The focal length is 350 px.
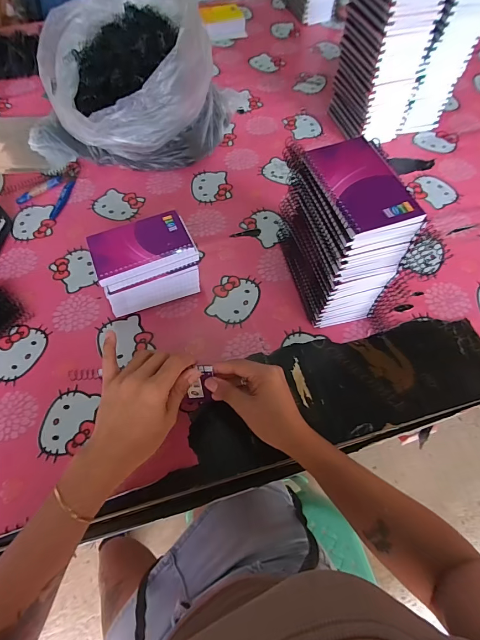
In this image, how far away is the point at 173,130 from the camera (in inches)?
24.63

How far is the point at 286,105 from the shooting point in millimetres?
772

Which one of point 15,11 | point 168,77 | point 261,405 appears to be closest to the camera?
point 261,405

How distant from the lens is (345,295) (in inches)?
17.07

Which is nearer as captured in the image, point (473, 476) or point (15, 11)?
point (473, 476)

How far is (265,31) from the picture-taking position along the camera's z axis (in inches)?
36.96

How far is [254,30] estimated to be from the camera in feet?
3.064

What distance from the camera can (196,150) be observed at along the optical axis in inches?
26.28

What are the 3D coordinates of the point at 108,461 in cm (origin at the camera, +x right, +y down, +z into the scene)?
(-12.2, 13.1, 32.0)

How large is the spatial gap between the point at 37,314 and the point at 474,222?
73.8 cm

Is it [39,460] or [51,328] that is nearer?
[39,460]

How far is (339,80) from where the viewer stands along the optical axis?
2.212 feet

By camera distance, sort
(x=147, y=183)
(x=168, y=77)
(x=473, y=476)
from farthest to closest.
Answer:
(x=473, y=476) → (x=147, y=183) → (x=168, y=77)

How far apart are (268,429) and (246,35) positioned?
1.041 m

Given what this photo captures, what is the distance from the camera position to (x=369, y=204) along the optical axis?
0.353 meters

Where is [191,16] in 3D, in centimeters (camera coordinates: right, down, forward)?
(-8.2, -51.7, 58.8)

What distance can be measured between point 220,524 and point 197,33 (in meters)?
0.838

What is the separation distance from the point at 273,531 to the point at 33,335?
47.7cm

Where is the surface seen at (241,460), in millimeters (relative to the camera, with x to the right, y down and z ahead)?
(2, 179, 440)

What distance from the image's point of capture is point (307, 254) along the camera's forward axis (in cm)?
46.5

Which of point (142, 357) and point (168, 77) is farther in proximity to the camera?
point (168, 77)

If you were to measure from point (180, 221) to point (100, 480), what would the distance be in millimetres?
339

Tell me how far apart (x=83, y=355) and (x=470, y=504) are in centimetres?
140.4
